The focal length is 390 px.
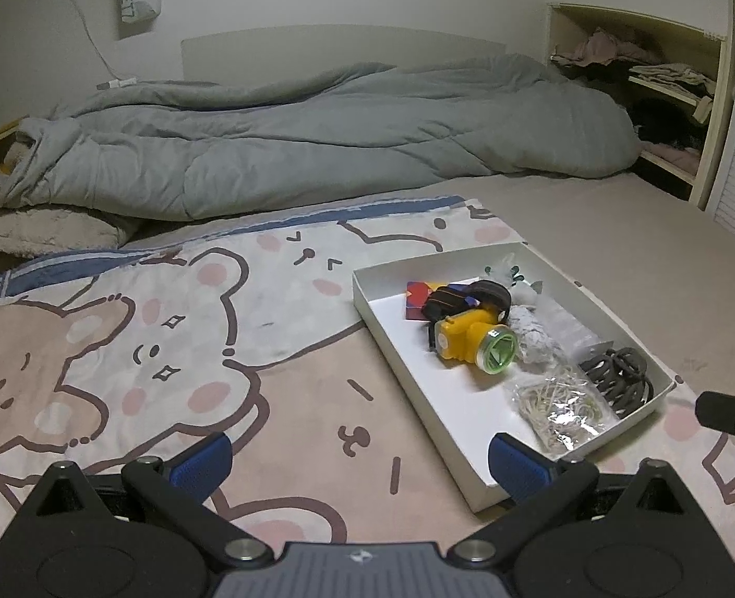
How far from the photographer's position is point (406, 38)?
1.16 m

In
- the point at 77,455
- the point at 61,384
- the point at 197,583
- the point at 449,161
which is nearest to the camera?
the point at 197,583

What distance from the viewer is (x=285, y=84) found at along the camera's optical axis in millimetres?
962

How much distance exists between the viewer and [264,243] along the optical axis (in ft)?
1.95

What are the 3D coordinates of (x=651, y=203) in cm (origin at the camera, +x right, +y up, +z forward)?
(84.2, 31.1, 91.2)

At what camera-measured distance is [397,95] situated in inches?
39.86

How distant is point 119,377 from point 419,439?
0.36m

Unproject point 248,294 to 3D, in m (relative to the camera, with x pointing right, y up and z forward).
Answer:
(-0.165, 0.008, 0.525)

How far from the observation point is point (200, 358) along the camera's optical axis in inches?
16.88

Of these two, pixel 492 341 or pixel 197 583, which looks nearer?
pixel 197 583

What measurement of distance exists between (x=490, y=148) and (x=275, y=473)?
2.928 feet

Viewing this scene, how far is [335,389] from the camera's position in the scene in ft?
1.28

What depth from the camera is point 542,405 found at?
355 mm

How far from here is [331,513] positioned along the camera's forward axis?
10.99 inches

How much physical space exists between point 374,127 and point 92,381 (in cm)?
75.2

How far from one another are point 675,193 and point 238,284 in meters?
1.35

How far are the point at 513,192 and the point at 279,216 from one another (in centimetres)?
54.4

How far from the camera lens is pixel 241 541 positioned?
58 millimetres

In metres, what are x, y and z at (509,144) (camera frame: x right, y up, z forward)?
(0.368, 0.410, 0.916)

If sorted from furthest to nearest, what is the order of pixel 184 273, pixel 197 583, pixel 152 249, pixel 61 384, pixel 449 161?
pixel 449 161 → pixel 152 249 → pixel 184 273 → pixel 61 384 → pixel 197 583

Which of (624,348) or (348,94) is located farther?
(348,94)

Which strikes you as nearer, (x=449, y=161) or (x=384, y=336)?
(x=384, y=336)

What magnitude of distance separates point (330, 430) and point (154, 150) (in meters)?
0.70
